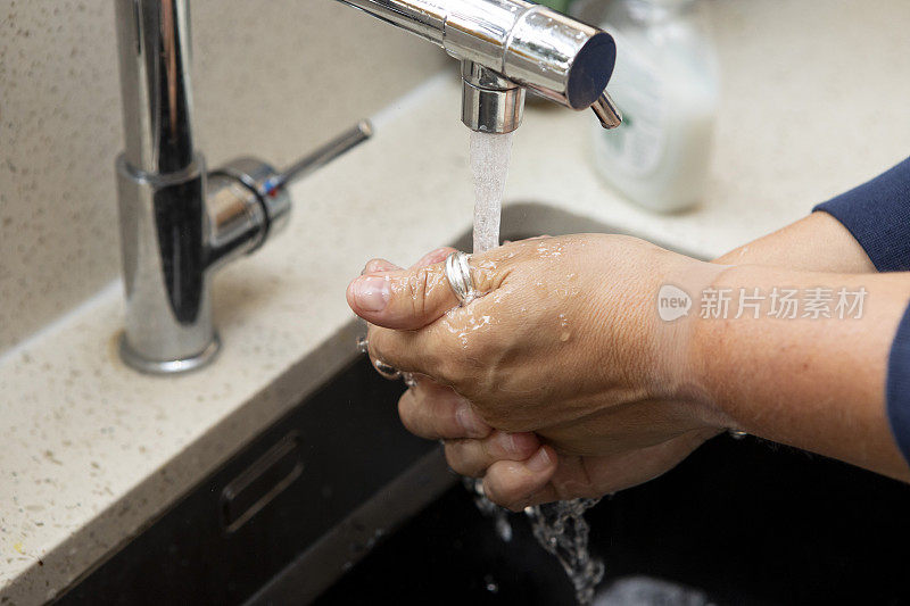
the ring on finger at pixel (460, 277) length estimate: 2.0 cm.
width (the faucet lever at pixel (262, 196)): 3.7 cm.
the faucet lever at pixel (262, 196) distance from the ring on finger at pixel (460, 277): 14.2 cm.
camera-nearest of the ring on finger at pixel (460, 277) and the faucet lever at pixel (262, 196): The ring on finger.
